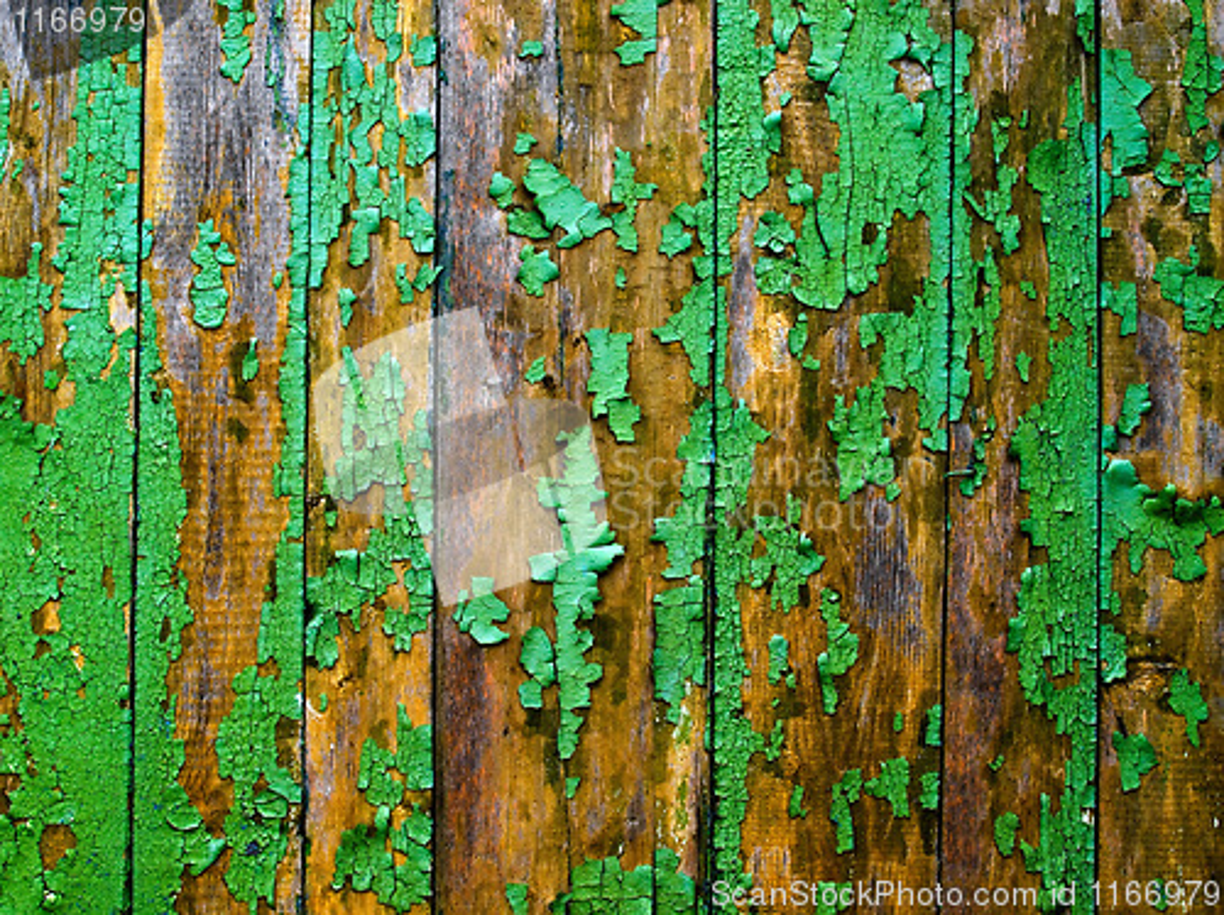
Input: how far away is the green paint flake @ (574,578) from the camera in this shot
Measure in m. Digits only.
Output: 0.798
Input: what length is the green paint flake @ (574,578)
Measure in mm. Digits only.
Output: 210
